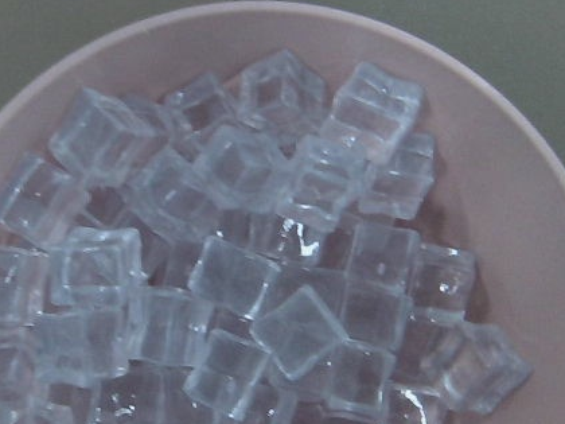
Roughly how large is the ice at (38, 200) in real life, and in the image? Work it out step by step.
Real span ≈ 2.2 cm
Opposite edges: (16, 233), (61, 169)
Span in pixels = sqrt((61 - 16)^2 + (233 - 169)^2) = 78 px
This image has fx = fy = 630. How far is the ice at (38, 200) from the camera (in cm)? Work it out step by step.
Distance from the camera = focal length * real span / span in pixels = 630 * 2.2 / 78 = 17.8 cm
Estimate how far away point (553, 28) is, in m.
0.293
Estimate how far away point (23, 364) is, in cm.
18.3
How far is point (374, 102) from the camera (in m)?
0.191
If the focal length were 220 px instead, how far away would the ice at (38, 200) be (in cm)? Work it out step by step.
Distance from the camera = focal length * real span / span in pixels = 220 * 2.2 / 78 = 6.2 cm
